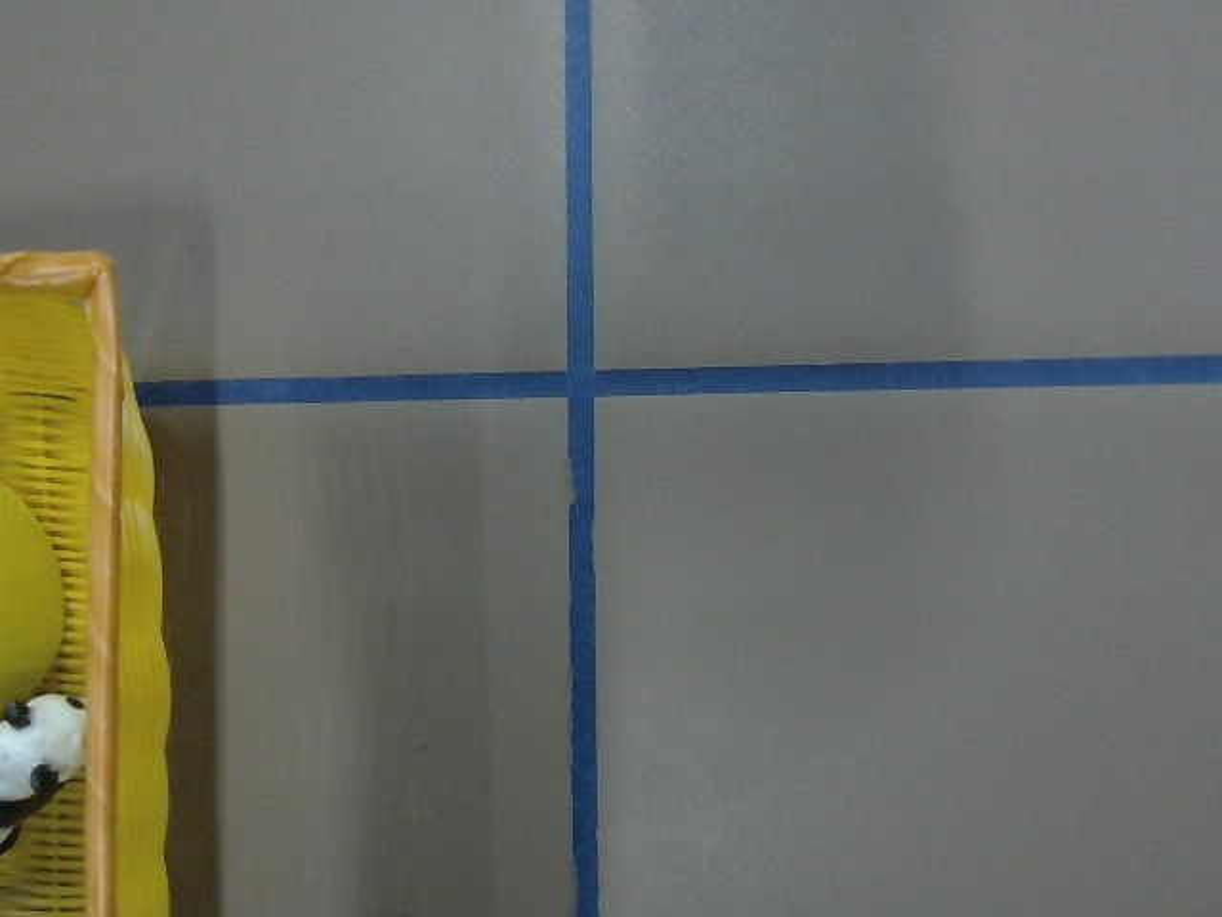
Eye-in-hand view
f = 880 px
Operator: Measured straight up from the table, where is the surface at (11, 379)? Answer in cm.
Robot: about 1.6 cm
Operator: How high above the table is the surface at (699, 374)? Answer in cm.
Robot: about 0.0 cm
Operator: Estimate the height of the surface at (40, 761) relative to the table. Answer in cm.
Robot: about 5.5 cm
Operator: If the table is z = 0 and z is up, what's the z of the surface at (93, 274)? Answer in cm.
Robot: about 7.1 cm
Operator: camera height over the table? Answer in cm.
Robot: about 33.4 cm
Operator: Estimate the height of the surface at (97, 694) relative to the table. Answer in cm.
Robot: about 7.1 cm
